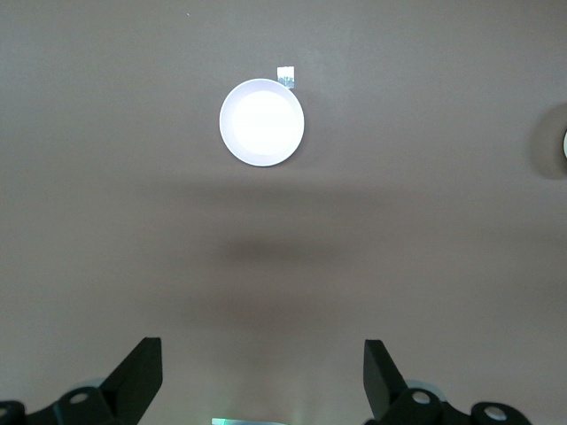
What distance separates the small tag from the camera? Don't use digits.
Five hundred four millimetres
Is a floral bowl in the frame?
Nope
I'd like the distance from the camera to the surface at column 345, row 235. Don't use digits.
Five hundred seventy-one millimetres
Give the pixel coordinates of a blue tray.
No blue tray in this image
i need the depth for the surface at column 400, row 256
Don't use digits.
Five hundred seventy-nine millimetres
